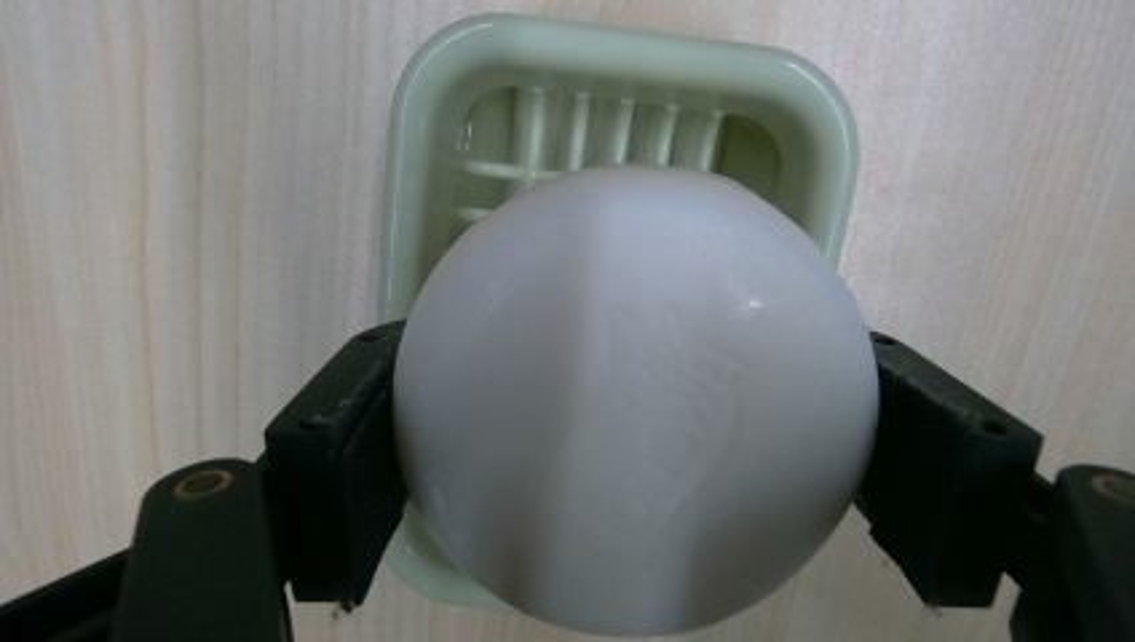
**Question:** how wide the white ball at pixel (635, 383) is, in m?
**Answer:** 0.06

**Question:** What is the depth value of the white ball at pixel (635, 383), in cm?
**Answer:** 7

